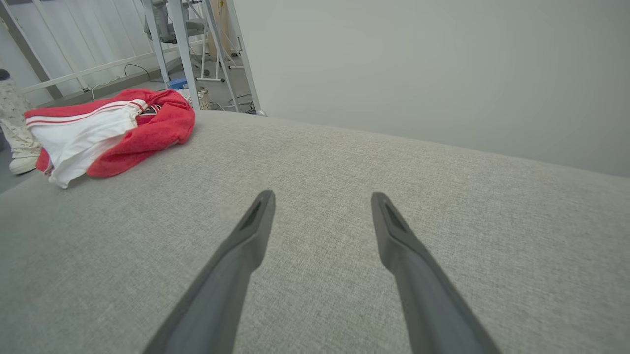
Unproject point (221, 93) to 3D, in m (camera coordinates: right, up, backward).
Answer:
(-0.751, 0.661, -1.930)

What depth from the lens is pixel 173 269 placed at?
17.7 centimetres

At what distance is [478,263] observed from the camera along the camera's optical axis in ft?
0.502

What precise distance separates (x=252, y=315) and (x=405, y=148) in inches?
9.19

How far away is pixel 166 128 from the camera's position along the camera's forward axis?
32.8cm

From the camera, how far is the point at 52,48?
2066 mm

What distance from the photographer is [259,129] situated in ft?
1.233

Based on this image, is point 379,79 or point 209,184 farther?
point 379,79

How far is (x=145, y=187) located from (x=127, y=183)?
3.5 centimetres

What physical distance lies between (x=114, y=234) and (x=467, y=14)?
54.9cm

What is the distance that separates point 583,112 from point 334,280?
0.479 metres

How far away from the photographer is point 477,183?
219 mm

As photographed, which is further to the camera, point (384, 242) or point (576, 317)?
point (576, 317)

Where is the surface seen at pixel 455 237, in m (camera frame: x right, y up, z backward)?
(0.099, -0.044, -0.170)

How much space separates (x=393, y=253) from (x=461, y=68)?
46.0 cm

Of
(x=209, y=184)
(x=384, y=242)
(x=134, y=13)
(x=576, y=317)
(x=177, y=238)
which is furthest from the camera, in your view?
(x=134, y=13)

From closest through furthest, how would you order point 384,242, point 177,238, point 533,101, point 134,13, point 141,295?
point 384,242 → point 141,295 → point 177,238 → point 533,101 → point 134,13

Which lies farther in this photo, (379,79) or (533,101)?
(379,79)

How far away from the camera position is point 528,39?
34.6cm

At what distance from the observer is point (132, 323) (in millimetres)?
150

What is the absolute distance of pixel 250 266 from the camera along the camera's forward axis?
7.8 centimetres

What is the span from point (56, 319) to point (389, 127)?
22.61 inches

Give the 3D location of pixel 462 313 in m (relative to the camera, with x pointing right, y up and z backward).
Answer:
(0.035, -0.033, -0.056)
